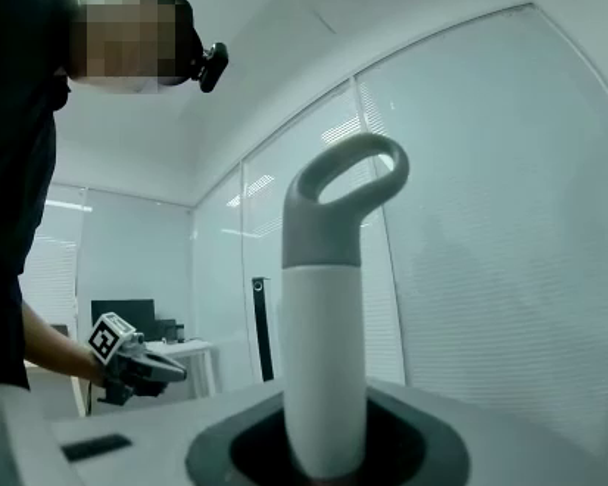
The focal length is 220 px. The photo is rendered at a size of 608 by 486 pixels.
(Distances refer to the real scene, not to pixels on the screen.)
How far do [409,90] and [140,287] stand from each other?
2590 mm

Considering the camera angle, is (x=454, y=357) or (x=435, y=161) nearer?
(x=454, y=357)

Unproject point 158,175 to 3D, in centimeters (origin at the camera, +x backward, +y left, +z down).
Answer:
(-227.8, 159.7, -74.3)

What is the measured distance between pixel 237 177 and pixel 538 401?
227.2 cm

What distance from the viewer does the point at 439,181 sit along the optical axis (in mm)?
770

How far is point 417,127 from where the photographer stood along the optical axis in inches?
33.93

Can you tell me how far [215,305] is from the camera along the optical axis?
189.4 centimetres

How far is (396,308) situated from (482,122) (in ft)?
2.76

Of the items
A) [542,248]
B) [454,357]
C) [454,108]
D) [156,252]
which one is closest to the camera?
[542,248]

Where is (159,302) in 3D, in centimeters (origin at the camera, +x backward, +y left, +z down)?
(-204.1, 145.0, 55.1)

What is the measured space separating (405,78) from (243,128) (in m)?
1.43

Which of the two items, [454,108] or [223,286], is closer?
[454,108]

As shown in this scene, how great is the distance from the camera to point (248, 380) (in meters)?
1.49

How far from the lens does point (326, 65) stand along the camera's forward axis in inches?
52.56

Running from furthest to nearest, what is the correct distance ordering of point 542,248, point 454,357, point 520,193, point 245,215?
point 245,215 > point 454,357 > point 520,193 > point 542,248

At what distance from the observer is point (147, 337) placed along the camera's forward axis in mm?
1789

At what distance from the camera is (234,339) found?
1.64 metres

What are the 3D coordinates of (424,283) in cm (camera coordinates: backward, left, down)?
(-76.1, -46.1, 15.1)

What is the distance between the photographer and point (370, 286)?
93.1 cm

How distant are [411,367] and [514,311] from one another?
0.45m

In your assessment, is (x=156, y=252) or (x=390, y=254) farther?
(x=156, y=252)

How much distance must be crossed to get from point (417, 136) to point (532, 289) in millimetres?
768

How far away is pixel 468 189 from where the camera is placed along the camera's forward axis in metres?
0.68
